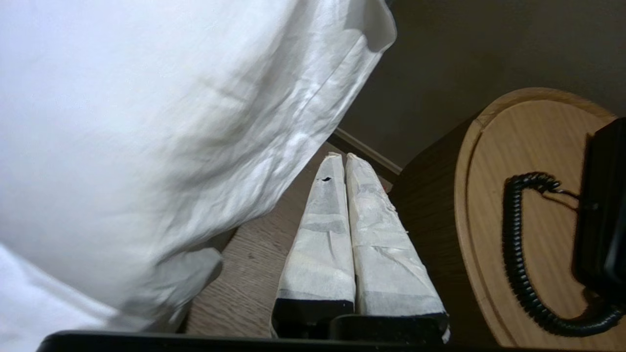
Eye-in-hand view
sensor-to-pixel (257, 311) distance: 81.5 cm.
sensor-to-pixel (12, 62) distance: 16.8 cm.
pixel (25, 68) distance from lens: 16.8 cm.
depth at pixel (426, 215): 35.5 cm.
